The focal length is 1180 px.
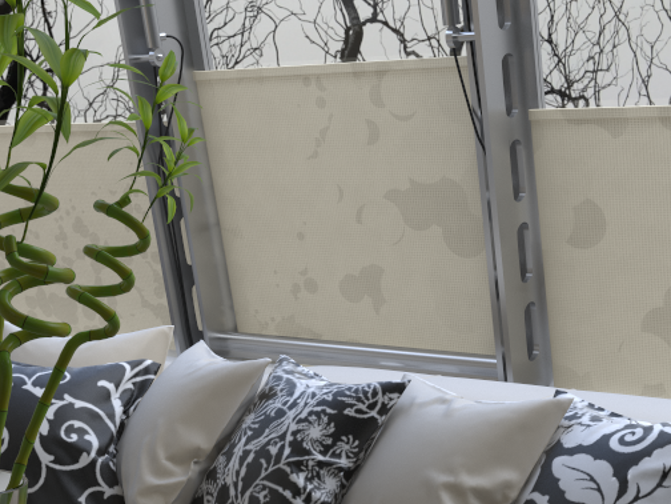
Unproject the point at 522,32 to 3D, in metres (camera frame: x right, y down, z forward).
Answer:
(0.64, -0.75, 4.04)

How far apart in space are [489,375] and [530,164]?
2.63 ft

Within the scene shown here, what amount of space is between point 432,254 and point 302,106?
762 millimetres

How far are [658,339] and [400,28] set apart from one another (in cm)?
145

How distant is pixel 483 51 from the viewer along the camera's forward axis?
12.6ft

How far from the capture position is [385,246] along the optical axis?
4558 mm

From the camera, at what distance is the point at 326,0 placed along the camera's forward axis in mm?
4467

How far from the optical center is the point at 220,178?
4913 millimetres

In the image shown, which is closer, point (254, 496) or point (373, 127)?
point (254, 496)

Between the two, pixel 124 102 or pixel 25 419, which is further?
pixel 124 102

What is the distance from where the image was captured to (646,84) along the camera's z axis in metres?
3.88

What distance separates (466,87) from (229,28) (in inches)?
43.5

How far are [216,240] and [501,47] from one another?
1643mm

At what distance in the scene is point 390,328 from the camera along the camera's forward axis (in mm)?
4661

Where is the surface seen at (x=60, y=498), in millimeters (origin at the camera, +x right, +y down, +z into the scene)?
(-738, 661, 3190)

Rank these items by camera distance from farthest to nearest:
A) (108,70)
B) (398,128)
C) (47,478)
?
(108,70), (398,128), (47,478)

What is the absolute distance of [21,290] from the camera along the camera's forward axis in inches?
62.2

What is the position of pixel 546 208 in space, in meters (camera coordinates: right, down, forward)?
(0.74, -0.15, 4.13)

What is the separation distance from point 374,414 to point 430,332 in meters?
1.67

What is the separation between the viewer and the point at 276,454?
291 centimetres

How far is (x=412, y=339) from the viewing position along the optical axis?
15.2 ft

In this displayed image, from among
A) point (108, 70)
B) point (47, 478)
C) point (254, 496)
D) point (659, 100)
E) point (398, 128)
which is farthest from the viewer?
point (108, 70)
